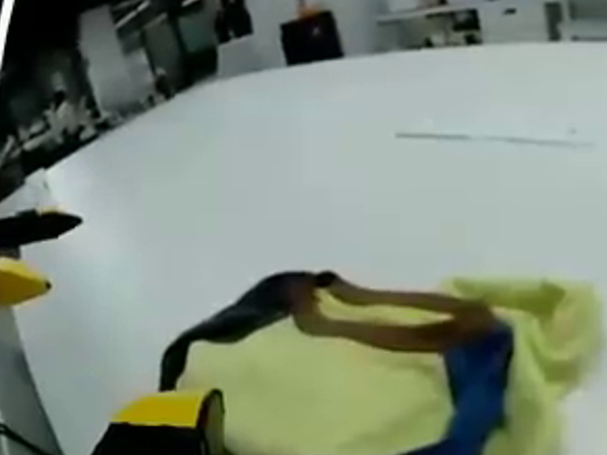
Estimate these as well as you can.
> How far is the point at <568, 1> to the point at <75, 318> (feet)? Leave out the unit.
7.9
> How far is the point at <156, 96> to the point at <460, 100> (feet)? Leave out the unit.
17.7
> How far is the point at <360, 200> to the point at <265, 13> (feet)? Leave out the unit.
9.9
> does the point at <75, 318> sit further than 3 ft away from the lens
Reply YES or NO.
NO
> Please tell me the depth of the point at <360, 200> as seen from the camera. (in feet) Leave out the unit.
1.6
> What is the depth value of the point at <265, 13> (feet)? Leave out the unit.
10.0
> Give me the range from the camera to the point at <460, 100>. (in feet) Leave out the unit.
2.2
